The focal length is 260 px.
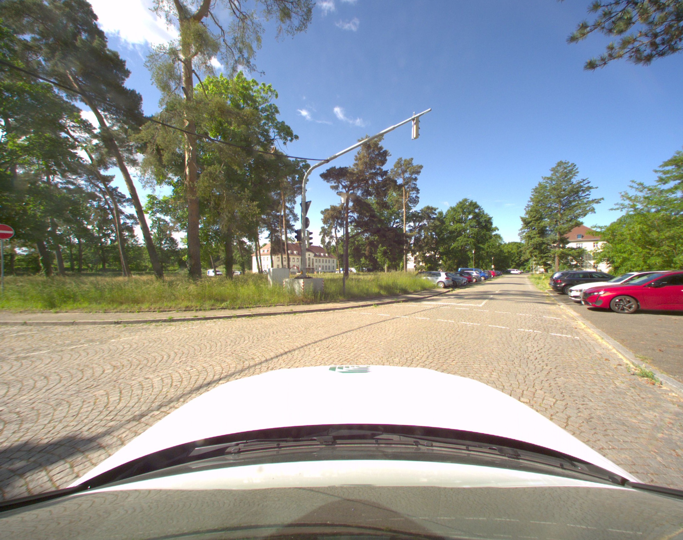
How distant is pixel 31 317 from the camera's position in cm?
837

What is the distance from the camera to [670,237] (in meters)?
18.2

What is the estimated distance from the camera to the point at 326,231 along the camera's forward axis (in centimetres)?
7715

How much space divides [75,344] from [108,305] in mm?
5076

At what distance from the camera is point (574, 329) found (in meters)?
6.82

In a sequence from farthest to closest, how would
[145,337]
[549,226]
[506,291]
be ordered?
1. [549,226]
2. [506,291]
3. [145,337]

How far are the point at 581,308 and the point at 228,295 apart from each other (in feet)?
47.2

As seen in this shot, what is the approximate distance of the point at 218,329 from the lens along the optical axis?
671 cm

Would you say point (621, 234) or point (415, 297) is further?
point (621, 234)

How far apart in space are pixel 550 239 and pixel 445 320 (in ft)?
259

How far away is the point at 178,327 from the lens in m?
7.22

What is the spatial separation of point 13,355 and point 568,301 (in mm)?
19098

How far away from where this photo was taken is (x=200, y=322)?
799cm

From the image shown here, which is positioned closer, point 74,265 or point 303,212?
point 303,212

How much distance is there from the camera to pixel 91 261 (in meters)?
76.2

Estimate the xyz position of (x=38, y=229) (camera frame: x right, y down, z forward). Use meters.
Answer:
(-17.58, -2.20, 14.61)

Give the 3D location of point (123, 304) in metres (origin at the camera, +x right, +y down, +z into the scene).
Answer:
(-8.51, 1.37, 9.77)

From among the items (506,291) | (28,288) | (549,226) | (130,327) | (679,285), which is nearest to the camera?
(130,327)

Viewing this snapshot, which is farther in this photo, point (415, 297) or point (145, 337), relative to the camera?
point (415, 297)

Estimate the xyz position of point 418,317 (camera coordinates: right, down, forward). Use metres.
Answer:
(2.28, 1.53, 8.08)

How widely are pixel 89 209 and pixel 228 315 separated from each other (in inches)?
604

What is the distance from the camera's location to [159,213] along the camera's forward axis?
20802 mm

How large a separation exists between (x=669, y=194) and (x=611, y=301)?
16.4 meters
